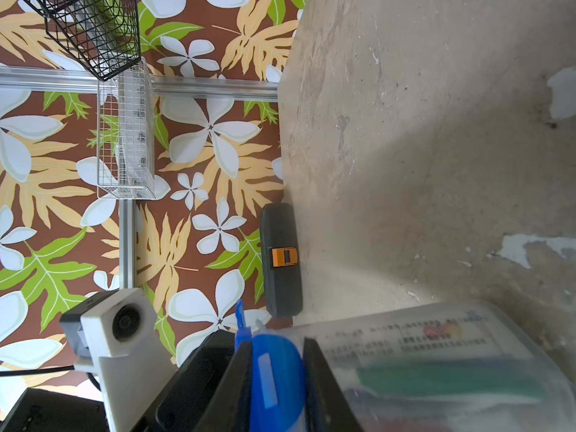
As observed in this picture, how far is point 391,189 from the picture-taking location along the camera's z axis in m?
0.235

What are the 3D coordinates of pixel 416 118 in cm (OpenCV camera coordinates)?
(10.3, -7.3, 20.2)

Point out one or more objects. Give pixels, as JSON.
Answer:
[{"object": "green toothbrush", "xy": [447, 377]}]

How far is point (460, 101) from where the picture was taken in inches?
6.50

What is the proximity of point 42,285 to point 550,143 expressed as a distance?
2.812 ft

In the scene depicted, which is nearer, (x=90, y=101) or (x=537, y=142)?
(x=537, y=142)

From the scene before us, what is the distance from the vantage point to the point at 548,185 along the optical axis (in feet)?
0.408

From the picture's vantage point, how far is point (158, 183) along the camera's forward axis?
25.17 inches

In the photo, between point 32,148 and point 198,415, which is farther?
point 32,148

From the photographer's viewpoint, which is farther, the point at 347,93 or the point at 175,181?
the point at 175,181

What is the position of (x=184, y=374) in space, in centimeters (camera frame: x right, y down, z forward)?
(-7.7, 11.0, 17.7)

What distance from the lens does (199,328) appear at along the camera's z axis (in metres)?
0.638

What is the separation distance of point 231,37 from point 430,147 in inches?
20.62

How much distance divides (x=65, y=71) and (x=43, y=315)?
0.558m

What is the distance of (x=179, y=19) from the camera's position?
471 mm

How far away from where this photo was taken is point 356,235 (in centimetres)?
30.2

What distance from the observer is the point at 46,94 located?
22.93 inches

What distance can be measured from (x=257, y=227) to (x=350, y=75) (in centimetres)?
47.1
